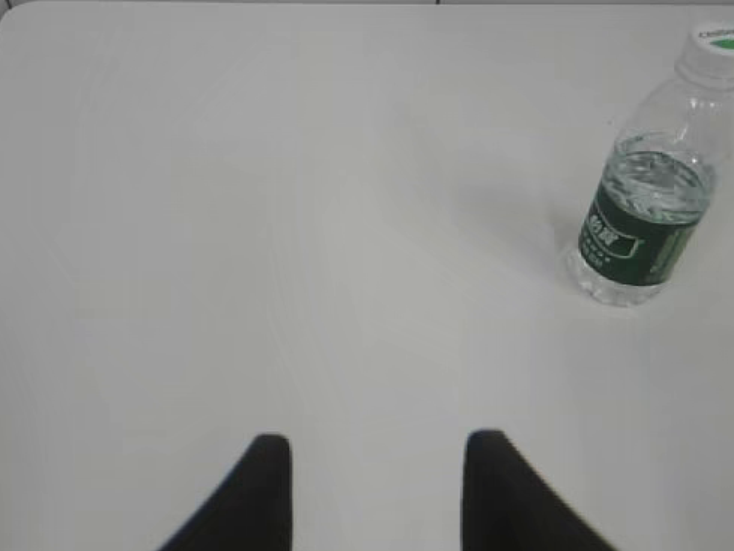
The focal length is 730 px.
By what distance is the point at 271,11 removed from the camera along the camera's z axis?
2.249 feet

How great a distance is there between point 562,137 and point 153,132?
1.034ft

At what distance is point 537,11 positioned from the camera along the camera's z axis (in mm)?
703

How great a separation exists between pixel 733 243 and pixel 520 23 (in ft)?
0.986

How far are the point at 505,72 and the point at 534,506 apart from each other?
58.6 cm

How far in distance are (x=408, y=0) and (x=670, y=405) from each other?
0.459m

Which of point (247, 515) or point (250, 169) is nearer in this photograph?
point (247, 515)

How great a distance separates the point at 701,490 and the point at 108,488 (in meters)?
0.301

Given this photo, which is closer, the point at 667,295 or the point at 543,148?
the point at 667,295

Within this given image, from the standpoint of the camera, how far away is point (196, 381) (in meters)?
0.414

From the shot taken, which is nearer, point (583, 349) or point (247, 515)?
point (247, 515)

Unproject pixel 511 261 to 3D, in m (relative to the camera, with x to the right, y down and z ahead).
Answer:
(0.095, -0.009, 0.485)

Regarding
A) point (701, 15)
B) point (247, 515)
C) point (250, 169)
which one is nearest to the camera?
point (247, 515)

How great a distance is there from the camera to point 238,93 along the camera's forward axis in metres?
0.598

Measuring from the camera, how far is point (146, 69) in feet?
2.021

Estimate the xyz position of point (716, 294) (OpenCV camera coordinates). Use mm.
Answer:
(222, 12, 474)

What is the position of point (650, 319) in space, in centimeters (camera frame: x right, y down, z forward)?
(17.5, 2.7, 45.7)

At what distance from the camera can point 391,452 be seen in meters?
0.389

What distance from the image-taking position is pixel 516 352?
436 millimetres

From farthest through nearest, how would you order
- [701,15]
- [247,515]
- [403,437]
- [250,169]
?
[701,15] → [250,169] → [403,437] → [247,515]

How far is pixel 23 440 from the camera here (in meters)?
0.386

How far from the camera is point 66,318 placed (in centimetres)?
44.1

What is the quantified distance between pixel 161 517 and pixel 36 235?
222 millimetres
